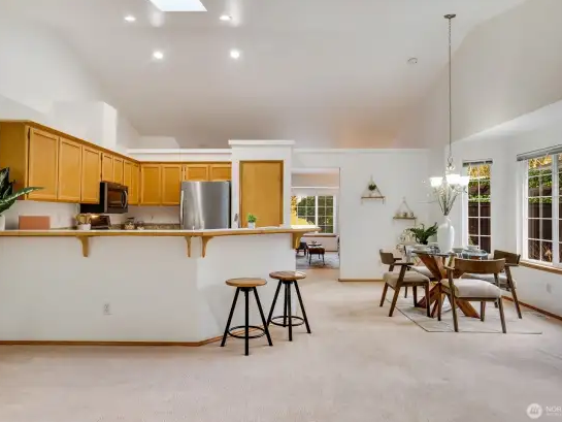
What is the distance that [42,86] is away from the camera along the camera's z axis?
15.9ft

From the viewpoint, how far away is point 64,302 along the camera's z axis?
3745 mm

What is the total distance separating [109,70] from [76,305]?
4.01 m

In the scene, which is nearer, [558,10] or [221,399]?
[221,399]

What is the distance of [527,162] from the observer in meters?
5.85

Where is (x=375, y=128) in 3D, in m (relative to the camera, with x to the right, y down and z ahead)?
(1.83, -1.60, 7.97)

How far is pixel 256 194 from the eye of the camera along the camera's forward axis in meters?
6.80

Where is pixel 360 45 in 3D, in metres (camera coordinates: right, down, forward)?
(1.15, -2.40, 5.98)

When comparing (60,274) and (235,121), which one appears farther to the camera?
(235,121)

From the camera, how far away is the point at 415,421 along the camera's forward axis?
2.45 m

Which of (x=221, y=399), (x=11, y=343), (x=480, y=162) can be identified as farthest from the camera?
(x=480, y=162)

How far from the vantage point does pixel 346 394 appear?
2787mm

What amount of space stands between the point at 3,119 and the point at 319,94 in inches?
183

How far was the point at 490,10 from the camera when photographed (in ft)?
16.9

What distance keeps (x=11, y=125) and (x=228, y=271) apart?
2.50 meters

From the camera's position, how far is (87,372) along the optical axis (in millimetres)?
3083

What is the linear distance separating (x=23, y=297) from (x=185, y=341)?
5.11 ft

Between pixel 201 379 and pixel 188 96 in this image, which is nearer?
pixel 201 379

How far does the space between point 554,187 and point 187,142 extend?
603 cm

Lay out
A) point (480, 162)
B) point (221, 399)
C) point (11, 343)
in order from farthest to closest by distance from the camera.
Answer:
point (480, 162), point (11, 343), point (221, 399)

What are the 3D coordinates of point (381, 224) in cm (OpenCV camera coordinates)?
(181, 24, 747)

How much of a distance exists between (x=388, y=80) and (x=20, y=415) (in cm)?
637

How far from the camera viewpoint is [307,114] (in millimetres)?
7461
